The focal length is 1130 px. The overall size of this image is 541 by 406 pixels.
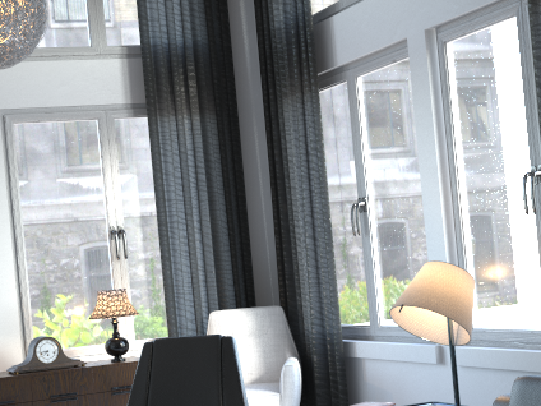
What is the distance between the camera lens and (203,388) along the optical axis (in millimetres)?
4282

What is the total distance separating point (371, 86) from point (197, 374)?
225 centimetres

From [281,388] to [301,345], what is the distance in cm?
60

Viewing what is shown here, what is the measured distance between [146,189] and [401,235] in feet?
5.45

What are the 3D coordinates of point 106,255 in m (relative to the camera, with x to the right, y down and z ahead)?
(-0.96, 0.31, 6.57)

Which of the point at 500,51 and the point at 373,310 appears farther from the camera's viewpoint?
the point at 373,310

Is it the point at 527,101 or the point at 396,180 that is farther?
the point at 396,180

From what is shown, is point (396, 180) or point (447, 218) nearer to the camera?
point (447, 218)

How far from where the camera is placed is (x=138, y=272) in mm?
6645

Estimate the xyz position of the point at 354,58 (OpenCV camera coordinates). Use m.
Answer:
(0.43, -0.75, 6.03)

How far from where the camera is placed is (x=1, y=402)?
5.71m

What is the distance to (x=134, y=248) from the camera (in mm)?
6645

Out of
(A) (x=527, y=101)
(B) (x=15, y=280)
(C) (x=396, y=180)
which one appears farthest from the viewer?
(B) (x=15, y=280)

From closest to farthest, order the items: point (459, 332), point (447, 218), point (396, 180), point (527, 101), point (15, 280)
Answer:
point (459, 332) < point (527, 101) < point (447, 218) < point (396, 180) < point (15, 280)

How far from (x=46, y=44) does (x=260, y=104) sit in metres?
1.38

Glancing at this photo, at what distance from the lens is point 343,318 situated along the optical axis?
253 inches

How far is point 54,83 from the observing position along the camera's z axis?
6501 mm

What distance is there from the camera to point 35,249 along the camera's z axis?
6385 mm

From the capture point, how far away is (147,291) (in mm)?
6659

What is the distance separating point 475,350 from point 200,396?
1479 millimetres

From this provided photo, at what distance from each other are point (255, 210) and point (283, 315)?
30.6 inches

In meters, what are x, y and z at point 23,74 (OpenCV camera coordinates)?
(-1.41, -0.74, 6.43)

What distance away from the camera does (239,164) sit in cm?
685
